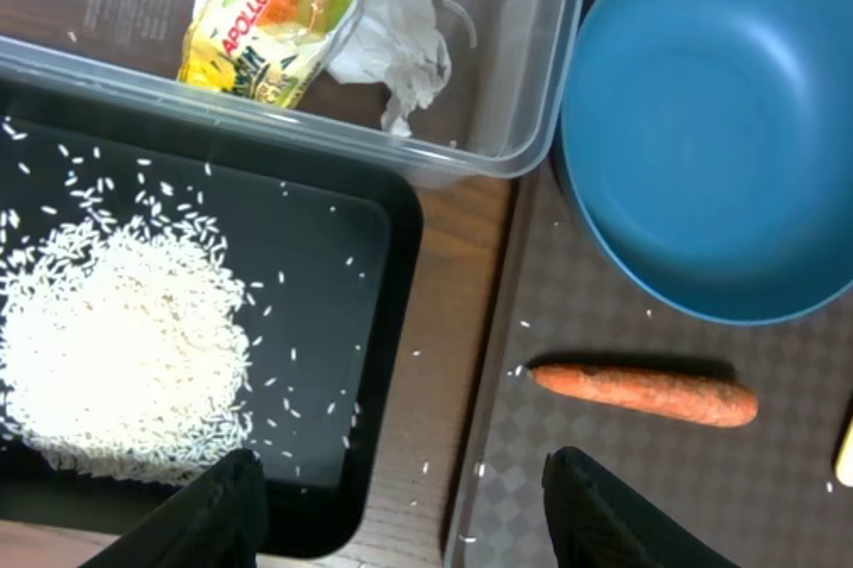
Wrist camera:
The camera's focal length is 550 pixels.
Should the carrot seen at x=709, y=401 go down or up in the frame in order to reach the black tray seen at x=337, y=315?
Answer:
up
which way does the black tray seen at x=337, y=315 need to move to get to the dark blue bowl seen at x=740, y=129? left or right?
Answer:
right
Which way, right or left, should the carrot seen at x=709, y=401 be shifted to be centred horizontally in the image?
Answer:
left
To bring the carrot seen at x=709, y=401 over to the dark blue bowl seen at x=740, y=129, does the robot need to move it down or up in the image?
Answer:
up
